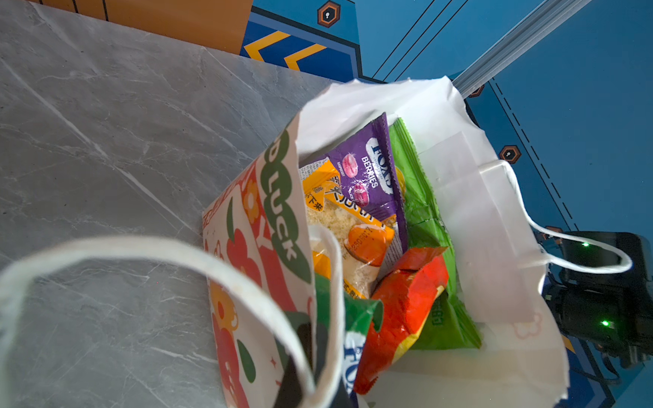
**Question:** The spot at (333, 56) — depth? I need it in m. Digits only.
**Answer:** 0.539

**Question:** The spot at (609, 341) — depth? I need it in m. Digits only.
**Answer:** 0.305

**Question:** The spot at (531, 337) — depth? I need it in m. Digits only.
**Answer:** 0.174

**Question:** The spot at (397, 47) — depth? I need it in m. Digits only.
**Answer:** 0.563

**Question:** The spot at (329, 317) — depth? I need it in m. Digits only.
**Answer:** 0.087

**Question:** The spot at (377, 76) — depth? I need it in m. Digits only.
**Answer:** 0.628

